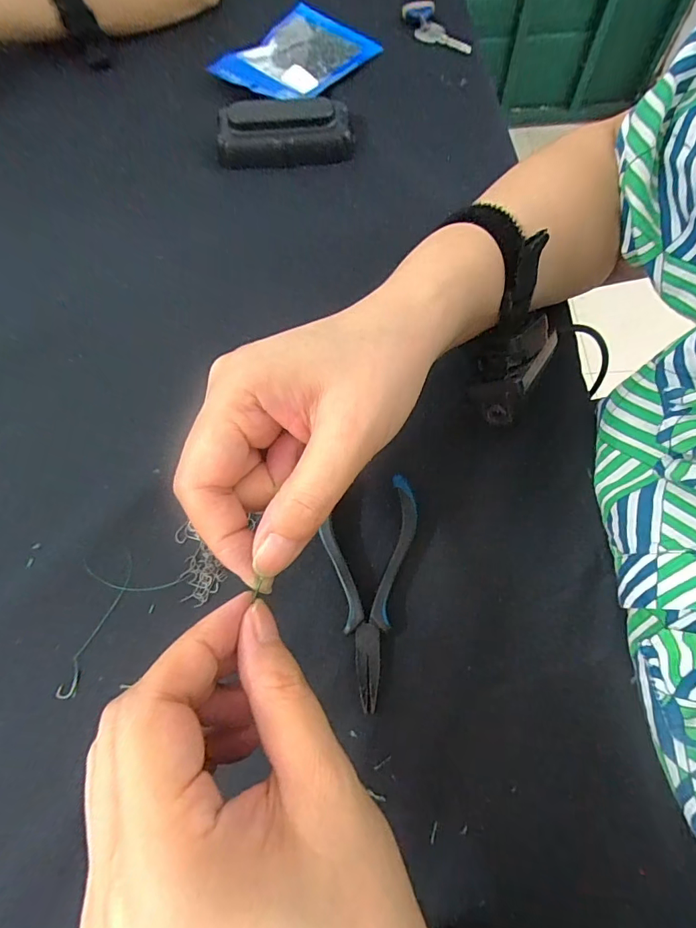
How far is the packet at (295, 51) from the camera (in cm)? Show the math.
Opposite edges: (209, 71), (381, 47)
Actual size ≈ 16.0 cm
Size in the image = √((381 − 209)² + (71 − 47)²) = 174 px
Focal length ≈ 450 px
Distance = focal length × actual size / size in the image = 450 × 16.0 / 174 = 41.4 cm
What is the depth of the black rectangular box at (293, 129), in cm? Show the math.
Opposite edges: (216, 136), (353, 132)
Actual size ≈ 10.9 cm
Size in the image = √((353 − 216)² + (136 − 132)²) = 137 px
Distance = focal length × actual size / size in the image = 450 × 10.9 / 137 = 35.8 cm
